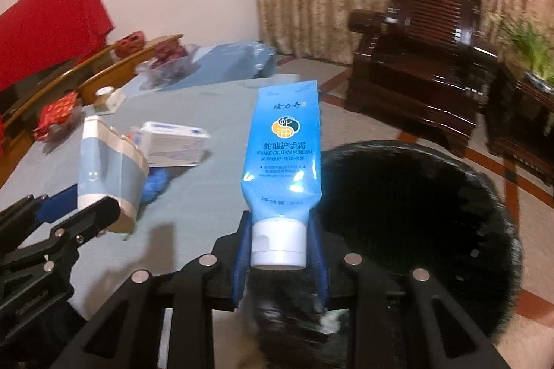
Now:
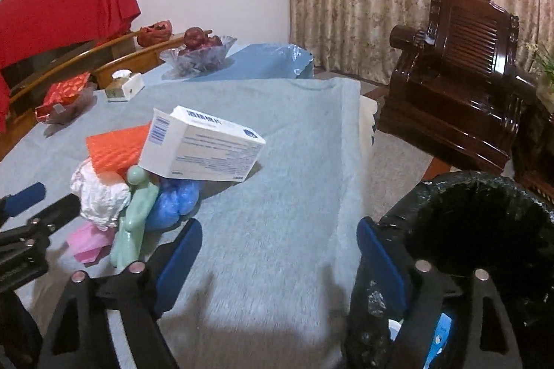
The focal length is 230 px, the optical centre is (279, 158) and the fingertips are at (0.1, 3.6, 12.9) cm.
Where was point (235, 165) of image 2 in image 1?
[188, 154]
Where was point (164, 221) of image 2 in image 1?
[146, 196]
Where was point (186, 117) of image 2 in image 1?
[152, 128]
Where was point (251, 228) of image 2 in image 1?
[200, 195]
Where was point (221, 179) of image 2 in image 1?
[181, 164]
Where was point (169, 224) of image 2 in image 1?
[150, 198]
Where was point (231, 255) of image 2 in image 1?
[187, 213]
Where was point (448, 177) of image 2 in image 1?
[355, 145]
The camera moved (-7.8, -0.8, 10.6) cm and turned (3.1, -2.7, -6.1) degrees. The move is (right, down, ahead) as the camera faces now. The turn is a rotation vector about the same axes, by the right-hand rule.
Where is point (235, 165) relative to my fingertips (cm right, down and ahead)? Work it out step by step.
In image 1: (188, 154)
Lens distortion: too large to triangulate
Depth ≈ 24.2 cm
Right of the camera = (x - centre x) × depth / focal length = (235 - 279) × 24.2 / 230 = -4.6 cm
Down from the camera = (y - centre y) × depth / focal length = (165 - 158) × 24.2 / 230 = 0.7 cm
Offset = (right, down, depth) - fingertips = (-4.6, 0.7, 24.2) - (0.1, 3.6, 12.9) = (-4.7, -2.9, 11.3) cm
Is that point where the fingertips would close? no
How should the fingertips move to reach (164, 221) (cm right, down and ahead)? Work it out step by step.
In image 1: (146, 196)
Lens distortion: too large to triangulate
Depth ≈ 20.0 cm
Right of the camera ≈ -11.3 cm
Down from the camera ≈ 6.3 cm
Offset = (right, down, depth) - fingertips = (-11.3, 6.3, 20.0) - (0.1, 3.6, 12.9) = (-11.4, 2.7, 7.1) cm
Is that point where the fingertips would close? no
